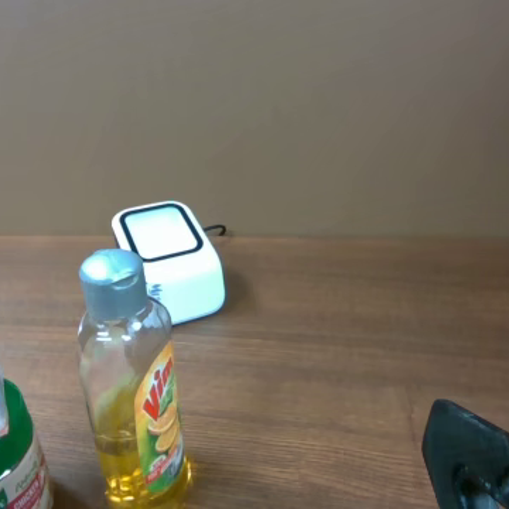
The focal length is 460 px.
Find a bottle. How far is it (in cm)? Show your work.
Location: (127, 369)
Edge pixels: (82, 386), (174, 373)
Size in pixels = sqrt((174 - 82)**2 + (386 - 373)**2) = 93 px
Physical size ~ 4.8 cm
Distance = focal length * physical size / size in pixels = 460 * 4.8 / 93 = 23.7 cm
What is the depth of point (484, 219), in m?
0.567
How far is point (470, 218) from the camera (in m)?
0.569
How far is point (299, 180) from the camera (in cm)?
58.7
